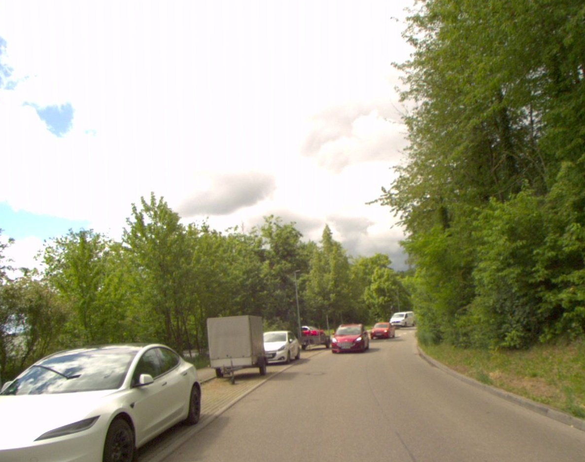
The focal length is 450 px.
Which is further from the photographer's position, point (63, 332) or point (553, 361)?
point (63, 332)

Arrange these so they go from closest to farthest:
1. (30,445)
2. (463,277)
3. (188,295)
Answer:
1. (30,445)
2. (463,277)
3. (188,295)

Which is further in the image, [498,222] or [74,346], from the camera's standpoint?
[74,346]

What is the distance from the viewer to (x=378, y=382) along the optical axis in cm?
1250

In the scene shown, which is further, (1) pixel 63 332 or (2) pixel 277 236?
(2) pixel 277 236

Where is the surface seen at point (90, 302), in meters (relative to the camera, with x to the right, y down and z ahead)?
(-6.29, 2.25, 14.05)

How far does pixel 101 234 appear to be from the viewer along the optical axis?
50317 millimetres

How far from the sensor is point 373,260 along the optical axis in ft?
238

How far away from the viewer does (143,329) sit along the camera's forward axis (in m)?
17.8

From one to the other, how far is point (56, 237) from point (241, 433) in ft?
164

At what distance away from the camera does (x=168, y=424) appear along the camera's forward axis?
5.92 meters

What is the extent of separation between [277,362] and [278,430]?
1144 cm

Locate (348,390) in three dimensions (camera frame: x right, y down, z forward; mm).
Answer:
(1485, 4190, 11230)

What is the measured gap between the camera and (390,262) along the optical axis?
72014 mm

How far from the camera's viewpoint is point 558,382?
788 centimetres

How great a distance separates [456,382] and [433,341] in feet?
32.2

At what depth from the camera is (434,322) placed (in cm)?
2146

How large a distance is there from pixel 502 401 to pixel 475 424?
2017 millimetres

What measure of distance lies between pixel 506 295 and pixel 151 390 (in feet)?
29.5

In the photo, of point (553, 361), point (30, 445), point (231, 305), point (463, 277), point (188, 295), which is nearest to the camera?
point (30, 445)

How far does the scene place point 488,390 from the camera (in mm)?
9524

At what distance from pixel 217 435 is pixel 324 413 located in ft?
7.97

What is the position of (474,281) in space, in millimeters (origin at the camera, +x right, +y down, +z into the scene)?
(6212, 1731, 15110)
